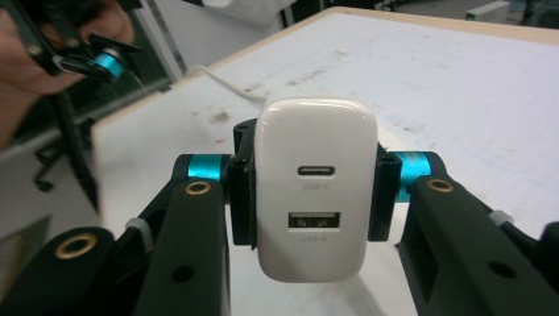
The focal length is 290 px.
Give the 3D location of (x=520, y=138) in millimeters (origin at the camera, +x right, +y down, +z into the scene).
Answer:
(197, -15, 233)

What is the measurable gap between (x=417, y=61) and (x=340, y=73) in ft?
0.32

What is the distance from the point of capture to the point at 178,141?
1.236ft

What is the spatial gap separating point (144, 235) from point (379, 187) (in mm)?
67

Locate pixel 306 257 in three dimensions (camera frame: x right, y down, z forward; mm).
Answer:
(9, 32, 90)

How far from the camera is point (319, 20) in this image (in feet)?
1.91

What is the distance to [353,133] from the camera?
80 mm

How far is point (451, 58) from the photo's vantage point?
0.35 meters

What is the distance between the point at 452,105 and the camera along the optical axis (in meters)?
0.28

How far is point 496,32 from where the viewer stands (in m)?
0.37

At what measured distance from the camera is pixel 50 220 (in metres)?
1.57

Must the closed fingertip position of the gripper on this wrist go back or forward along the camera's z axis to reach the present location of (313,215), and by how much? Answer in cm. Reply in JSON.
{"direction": "back", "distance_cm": 2.6}

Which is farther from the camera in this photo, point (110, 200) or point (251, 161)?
point (110, 200)

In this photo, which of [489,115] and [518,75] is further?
[518,75]

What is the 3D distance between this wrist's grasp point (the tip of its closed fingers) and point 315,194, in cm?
2.8

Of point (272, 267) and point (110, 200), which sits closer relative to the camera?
point (272, 267)

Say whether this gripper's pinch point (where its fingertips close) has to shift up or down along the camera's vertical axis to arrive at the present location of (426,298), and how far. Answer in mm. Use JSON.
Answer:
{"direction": "down", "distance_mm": 26}

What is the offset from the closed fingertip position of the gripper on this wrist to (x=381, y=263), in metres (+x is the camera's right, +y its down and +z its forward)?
(0.058, 0.063, 0.075)

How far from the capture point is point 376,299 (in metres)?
0.17

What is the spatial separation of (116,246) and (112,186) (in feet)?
1.07

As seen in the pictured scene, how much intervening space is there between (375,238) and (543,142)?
8.76 inches

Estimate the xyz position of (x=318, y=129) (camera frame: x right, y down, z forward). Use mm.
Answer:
(11, -8, 80)

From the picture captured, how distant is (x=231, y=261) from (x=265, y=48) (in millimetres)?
435

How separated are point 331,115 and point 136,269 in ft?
0.20

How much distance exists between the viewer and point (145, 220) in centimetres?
7.4

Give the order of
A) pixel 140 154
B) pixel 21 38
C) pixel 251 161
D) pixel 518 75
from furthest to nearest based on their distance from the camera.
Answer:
pixel 140 154 > pixel 518 75 > pixel 21 38 > pixel 251 161

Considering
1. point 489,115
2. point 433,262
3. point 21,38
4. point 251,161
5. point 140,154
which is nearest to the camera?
point 433,262
